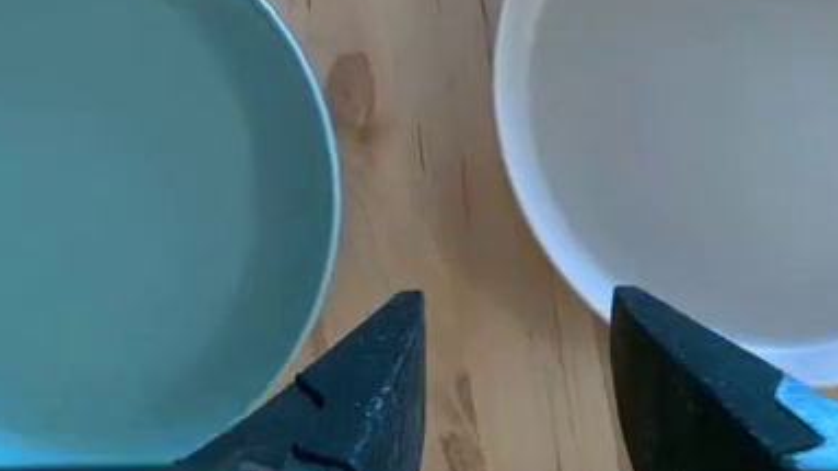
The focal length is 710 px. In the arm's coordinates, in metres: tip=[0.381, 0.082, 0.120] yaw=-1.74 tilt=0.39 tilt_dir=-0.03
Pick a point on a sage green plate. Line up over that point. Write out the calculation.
Sage green plate: pixel (40, 174)
Where the gripper would land: (510, 266)
Gap right in the picture ≈ -0.156 m
Gap up in the picture ≈ 0.029 m
Picture right, in the arm's axes = (cos(yaw), sin(yaw)) = (cos(-1.74), sin(-1.74)) = (-0.168, -0.986)
Picture up, in the arm's axes = (-sin(yaw), cos(yaw)) = (0.986, -0.168)
Move = gap right × picture right + gap up × picture up = -0.156 × (-0.168, -0.986) + 0.029 × (0.986, -0.168) = (0.055, 0.149) m
New position = tip + move = (0.381, 0.082) + (0.055, 0.149) = (0.436, 0.231) m
Distance to move = √(0.055² + 0.149²) = 0.159 m
Lined up to begin with (within 0.02 m)? 0.159 ≥ 0.02, so no
